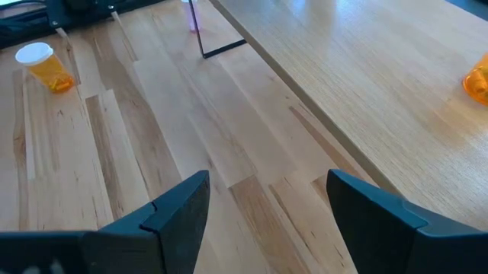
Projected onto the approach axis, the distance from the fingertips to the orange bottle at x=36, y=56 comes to 27.5 cm.
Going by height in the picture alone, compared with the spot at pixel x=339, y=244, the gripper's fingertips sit higher.
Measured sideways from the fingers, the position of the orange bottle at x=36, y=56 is 32.0 cm left.
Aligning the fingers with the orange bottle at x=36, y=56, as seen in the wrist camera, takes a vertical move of 4.2 cm up.
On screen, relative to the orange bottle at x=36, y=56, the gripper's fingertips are lower.
